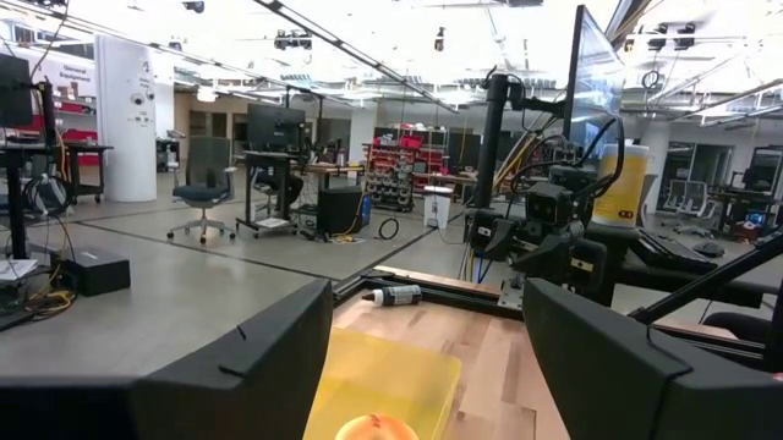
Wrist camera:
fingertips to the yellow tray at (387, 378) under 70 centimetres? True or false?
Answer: true
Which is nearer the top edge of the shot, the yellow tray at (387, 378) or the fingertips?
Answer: the fingertips
